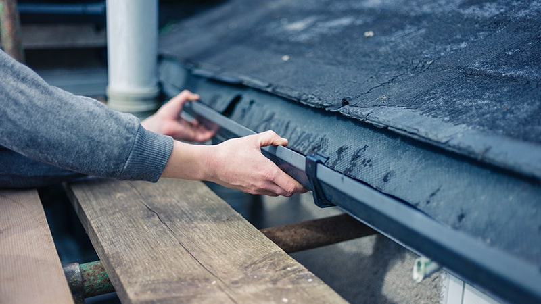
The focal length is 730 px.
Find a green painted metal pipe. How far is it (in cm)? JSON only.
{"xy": [95, 280], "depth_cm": 108.0}
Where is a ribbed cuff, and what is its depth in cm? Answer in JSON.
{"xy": [147, 156], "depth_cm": 108.8}
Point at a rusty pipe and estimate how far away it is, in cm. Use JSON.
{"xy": [317, 233], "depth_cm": 124.3}
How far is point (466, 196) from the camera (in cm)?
89.1
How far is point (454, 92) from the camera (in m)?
1.034
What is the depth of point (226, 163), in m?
1.136
